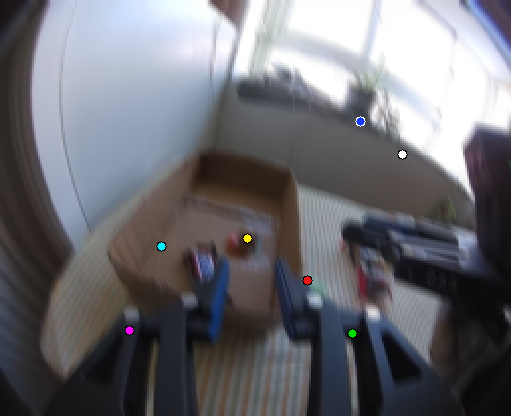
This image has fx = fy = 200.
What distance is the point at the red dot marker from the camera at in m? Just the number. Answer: 0.232
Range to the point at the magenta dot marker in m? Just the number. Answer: 0.055
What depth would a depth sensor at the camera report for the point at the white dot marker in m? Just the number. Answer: 0.623
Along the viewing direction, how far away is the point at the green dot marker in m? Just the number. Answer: 0.062
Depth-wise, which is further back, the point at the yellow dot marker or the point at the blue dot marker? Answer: point at the blue dot marker
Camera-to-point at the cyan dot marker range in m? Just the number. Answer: 0.221
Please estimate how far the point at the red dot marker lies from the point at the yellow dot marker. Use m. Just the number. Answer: 0.094
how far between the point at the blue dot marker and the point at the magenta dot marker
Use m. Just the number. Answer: 0.801
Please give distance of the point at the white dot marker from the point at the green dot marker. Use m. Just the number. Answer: 0.868
